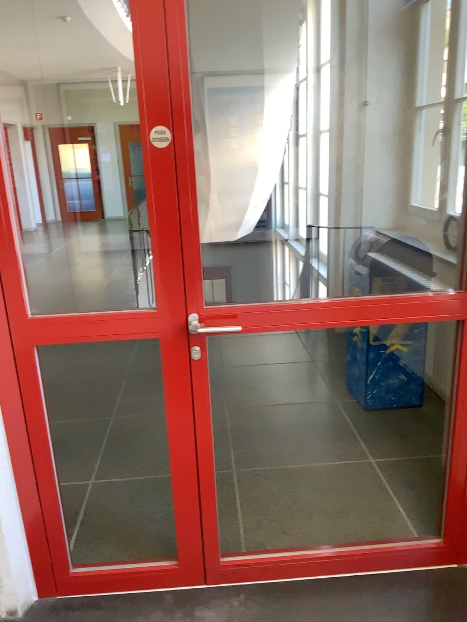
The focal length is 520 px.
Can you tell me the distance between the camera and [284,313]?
170cm

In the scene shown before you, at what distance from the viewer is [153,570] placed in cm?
194

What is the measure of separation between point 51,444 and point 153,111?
6.69ft

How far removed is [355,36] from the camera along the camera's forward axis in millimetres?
4340

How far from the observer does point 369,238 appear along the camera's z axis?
3.14 metres

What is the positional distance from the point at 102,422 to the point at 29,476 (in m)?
1.43

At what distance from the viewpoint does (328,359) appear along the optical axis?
402 centimetres

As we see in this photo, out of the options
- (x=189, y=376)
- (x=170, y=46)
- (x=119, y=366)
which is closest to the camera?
(x=170, y=46)

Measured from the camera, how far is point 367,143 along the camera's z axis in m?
4.55

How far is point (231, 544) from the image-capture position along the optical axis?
7.11 ft

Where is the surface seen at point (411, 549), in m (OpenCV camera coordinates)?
(0.68, 0.93, 1.97)

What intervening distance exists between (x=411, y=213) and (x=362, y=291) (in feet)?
2.56

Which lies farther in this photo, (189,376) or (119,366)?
(119,366)

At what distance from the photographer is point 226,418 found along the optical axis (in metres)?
3.22

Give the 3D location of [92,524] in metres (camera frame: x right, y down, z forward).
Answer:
(-0.62, 0.98, 2.30)

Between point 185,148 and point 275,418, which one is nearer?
point 185,148

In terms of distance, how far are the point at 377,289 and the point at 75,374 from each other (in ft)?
7.52

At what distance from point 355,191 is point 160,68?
138 inches

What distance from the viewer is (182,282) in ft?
5.31

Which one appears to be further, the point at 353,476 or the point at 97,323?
the point at 353,476

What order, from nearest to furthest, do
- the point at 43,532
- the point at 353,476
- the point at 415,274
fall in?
the point at 43,532 < the point at 353,476 < the point at 415,274

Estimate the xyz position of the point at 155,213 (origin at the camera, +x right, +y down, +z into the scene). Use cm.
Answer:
(-23, -27, 157)

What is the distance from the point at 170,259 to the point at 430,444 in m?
1.97
